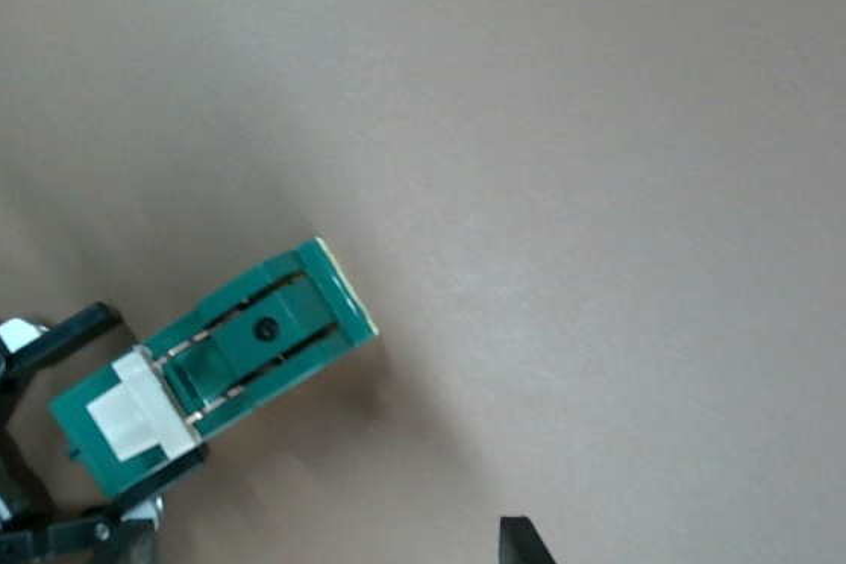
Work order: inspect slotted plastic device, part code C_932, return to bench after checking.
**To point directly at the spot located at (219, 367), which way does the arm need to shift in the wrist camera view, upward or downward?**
Up.

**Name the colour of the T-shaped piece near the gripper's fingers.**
White

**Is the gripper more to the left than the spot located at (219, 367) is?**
Nope.

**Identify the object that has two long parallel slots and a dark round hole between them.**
It is a plastic device with a contrasting T-shaped piece at one end, possibly an electrical part.

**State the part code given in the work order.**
The part code is C_932.

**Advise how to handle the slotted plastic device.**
Grip its sides gently and firmly

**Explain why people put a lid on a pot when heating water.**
A lid traps heat and steam so the water boils faster.

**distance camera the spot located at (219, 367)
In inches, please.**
8.2 inches.

